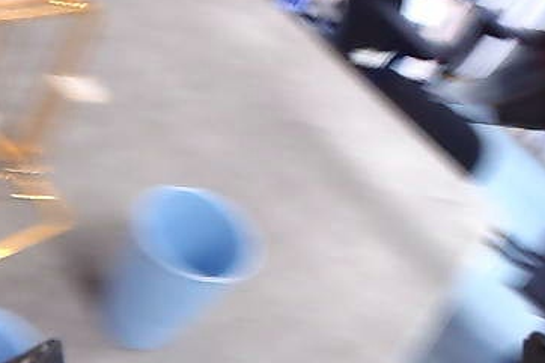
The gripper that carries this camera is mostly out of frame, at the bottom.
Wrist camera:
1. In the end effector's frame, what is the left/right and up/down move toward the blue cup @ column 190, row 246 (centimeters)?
Left by 7.6 cm, down by 12.0 cm.
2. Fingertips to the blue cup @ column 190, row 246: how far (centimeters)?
Around 37.3 cm.
